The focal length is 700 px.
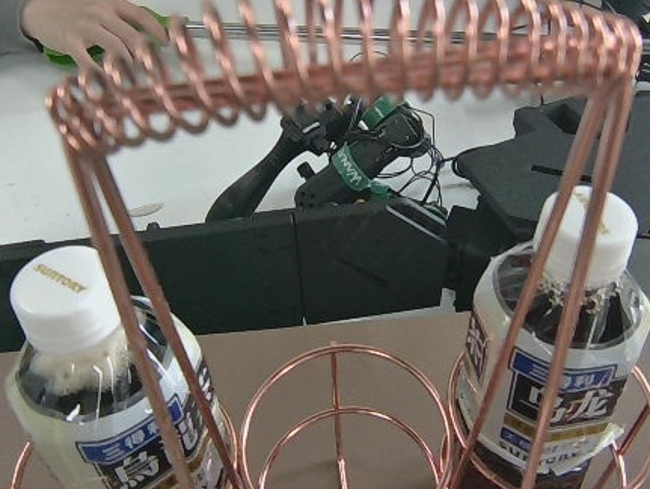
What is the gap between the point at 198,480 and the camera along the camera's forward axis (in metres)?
0.277

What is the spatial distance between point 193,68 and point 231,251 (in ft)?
1.047

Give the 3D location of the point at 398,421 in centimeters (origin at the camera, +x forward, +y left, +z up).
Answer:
(39.9, -4.2, -9.9)

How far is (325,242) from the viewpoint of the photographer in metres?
0.474

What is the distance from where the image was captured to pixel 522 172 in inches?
19.10

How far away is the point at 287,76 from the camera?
0.145 meters

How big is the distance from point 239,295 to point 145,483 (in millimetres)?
241

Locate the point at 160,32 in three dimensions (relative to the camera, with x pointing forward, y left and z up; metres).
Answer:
(0.798, 0.187, 0.242)

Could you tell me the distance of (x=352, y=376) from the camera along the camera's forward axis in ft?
1.398

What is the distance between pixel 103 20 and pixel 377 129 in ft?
1.280

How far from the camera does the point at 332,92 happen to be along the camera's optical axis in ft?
0.487

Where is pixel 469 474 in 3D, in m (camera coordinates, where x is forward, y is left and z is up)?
(0.318, -0.065, -0.103)

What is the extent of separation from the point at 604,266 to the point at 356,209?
0.250m

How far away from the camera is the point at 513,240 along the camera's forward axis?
47.1 centimetres

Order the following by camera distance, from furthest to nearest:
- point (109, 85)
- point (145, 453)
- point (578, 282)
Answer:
point (145, 453) → point (578, 282) → point (109, 85)

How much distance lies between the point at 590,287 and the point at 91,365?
16.6 cm

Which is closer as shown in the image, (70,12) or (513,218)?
(513,218)

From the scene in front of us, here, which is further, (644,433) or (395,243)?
(395,243)

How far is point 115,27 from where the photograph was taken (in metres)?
0.777

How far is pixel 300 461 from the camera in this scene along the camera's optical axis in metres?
0.388

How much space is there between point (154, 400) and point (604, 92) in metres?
0.143

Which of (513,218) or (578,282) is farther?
(513,218)

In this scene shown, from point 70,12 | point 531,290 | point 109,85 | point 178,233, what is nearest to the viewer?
point 109,85
